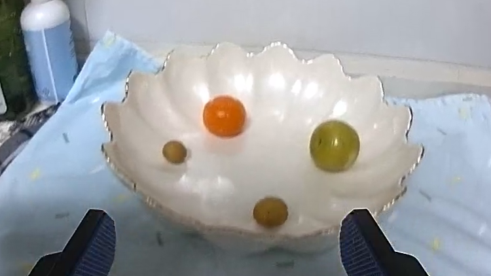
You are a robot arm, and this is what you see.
What is the camera-frame offset (left/right, up/down, forward/back) of the green fruit @ <334, 146> relative to the light blue cloth @ <452, 211>?
12cm to the left, 6cm up and 2cm forward.
With respect to the picture, does the small orange fruit @ <224, 116> head down or up to reach the light blue cloth @ <452, 211>?
Down.
Looking at the gripper camera image, is the small orange fruit @ <224, 116> narrower than 2cm? Return a boolean.
False
To be placed on the white scalloped bowl @ <380, 113>, does the light blue cloth @ <452, 211> have to go down or up in the frame?
Up.
For grasp planning: is the width of the green fruit @ <334, 146> less than 6.9cm? Return a boolean.
True
To bring the small orange fruit @ <224, 116> to the green fruit @ <334, 146>, is the motion to the right or to the left in the image?
Right.
Could you check if the white scalloped bowl @ <380, 113> is to the left or right of the small orange fruit @ <224, 116> in this image?
Right.
